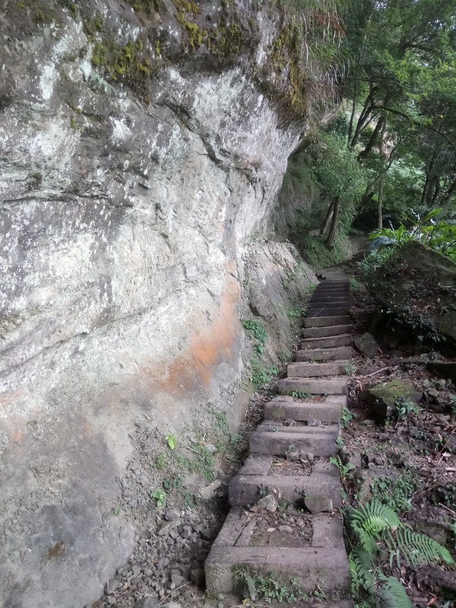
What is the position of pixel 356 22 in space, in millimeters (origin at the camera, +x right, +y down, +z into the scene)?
(3146, -6894, 10062)

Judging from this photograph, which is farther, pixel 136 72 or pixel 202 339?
pixel 202 339

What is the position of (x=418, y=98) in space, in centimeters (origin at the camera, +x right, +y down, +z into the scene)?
(445, -482, 962)

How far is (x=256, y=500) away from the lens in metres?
3.59

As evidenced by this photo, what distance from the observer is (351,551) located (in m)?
3.10

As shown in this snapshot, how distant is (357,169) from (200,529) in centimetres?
1029

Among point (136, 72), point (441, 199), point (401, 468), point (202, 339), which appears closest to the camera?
point (136, 72)

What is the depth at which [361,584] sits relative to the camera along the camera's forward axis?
2805 millimetres

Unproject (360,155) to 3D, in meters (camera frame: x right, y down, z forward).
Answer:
(4.74, -5.32, 14.76)

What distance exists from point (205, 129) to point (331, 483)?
3.81m

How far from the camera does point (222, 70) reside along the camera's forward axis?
4.21m

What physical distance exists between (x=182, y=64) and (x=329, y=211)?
37.4 ft

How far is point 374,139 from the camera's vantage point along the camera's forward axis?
14742 millimetres

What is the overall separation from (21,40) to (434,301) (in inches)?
222

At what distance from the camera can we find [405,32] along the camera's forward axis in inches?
459

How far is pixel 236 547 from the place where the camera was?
304 centimetres

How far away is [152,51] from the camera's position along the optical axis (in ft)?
11.0

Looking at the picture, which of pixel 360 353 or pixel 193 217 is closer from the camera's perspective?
pixel 193 217

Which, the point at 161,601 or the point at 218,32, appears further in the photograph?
the point at 218,32

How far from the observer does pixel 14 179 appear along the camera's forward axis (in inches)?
110

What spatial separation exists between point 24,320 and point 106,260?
3.21ft

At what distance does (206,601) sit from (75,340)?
223 centimetres

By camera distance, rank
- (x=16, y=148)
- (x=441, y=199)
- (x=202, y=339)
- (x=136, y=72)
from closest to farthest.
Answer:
(x=16, y=148)
(x=136, y=72)
(x=202, y=339)
(x=441, y=199)
